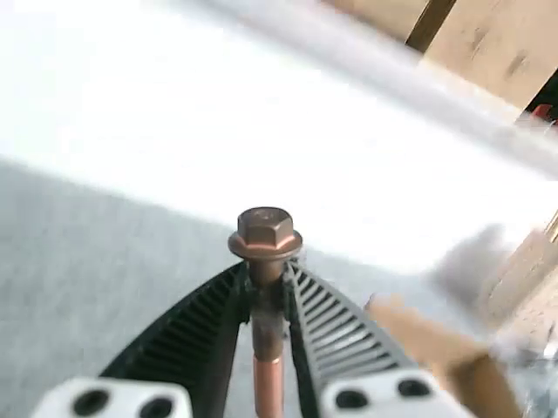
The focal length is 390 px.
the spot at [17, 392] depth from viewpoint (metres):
0.244
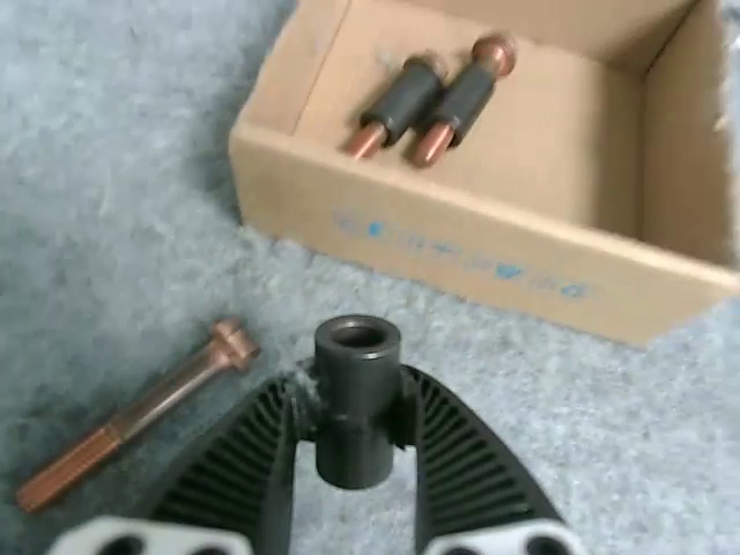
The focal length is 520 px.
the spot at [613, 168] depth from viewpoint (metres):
0.228
